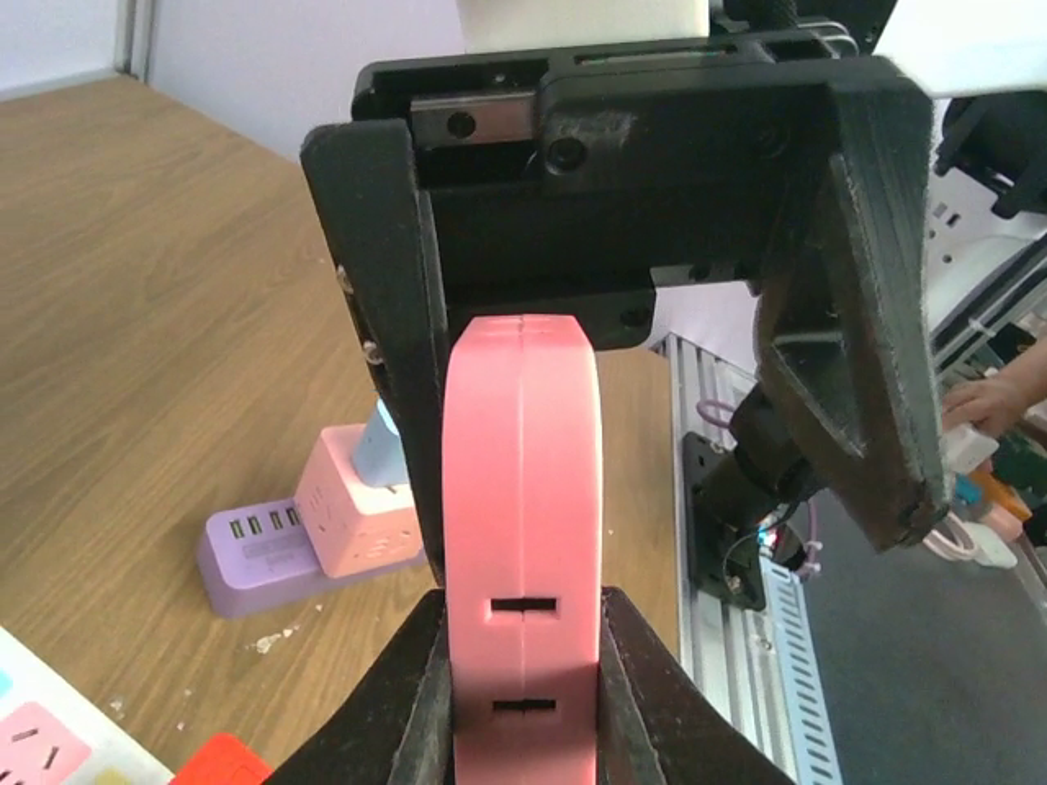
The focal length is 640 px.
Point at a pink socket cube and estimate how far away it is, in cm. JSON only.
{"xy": [362, 527], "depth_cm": 32.3}
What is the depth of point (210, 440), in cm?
41.4
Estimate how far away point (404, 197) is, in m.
0.11
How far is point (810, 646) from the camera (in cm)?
52.8
